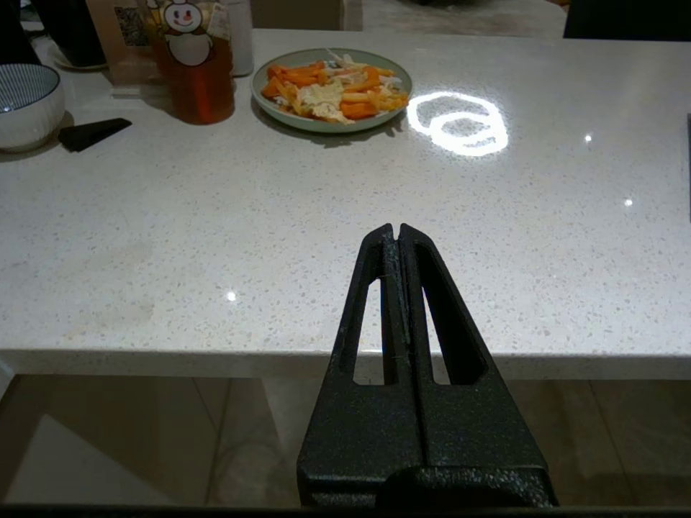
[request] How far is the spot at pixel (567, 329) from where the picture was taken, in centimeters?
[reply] 35.3 cm
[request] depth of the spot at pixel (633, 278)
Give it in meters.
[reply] 0.392 m
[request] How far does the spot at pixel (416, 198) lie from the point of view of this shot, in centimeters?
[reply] 46.3 cm
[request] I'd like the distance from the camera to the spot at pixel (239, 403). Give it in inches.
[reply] 48.7 in
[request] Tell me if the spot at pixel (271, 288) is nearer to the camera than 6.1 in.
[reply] no
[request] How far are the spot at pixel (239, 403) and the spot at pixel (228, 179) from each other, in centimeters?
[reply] 90.5 cm
